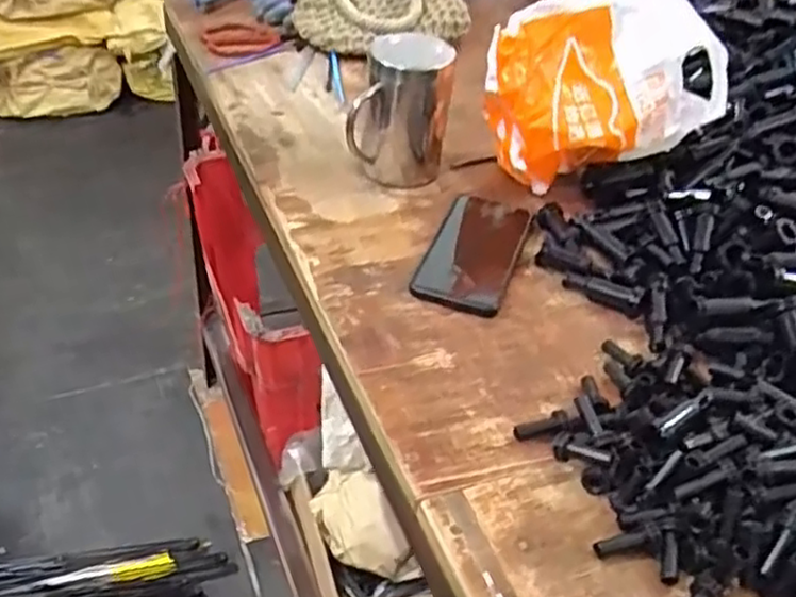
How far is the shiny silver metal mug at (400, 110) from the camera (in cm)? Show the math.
Opposite edges: (412, 32), (386, 187)
Real span ≈ 14.8 cm
Span in pixels = √((412 − 386)² + (187 − 32)²) = 157 px
Focal length ≈ 760 px
Depth = focal length × real span / span in pixels = 760 × 14.8 / 157 = 71.6 cm
